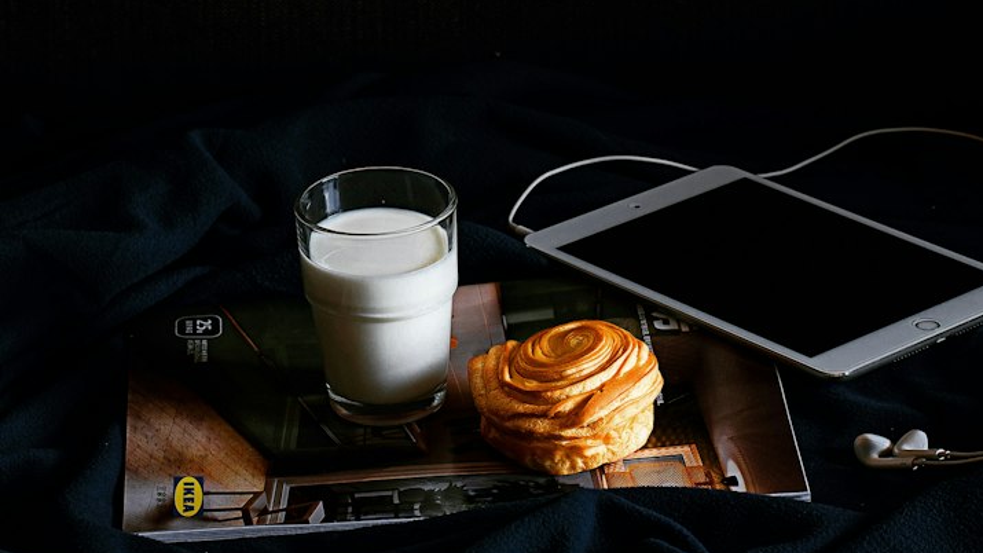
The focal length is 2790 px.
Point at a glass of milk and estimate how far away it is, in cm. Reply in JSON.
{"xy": [382, 289], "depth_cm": 116.4}
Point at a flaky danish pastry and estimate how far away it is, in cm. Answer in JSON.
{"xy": [568, 395], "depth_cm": 115.5}
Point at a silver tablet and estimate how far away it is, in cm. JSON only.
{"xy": [781, 271], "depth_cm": 130.8}
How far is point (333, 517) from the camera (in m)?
1.136
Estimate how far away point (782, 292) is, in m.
1.289
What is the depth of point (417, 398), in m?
1.197
